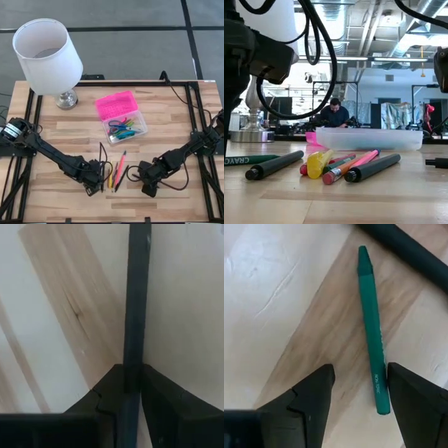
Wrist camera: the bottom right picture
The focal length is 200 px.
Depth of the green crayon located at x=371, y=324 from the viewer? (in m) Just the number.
0.089
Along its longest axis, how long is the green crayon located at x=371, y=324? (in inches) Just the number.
3.1
